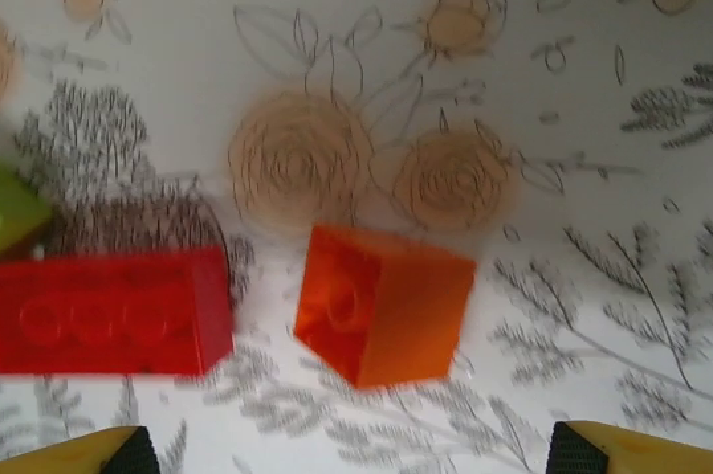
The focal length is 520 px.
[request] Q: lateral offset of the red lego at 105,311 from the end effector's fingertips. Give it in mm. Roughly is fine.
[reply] left by 64
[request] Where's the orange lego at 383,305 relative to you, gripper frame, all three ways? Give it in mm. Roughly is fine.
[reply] right by 7, up by 14 and forward by 27
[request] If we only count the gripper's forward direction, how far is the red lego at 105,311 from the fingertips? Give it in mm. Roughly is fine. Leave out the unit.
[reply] 46
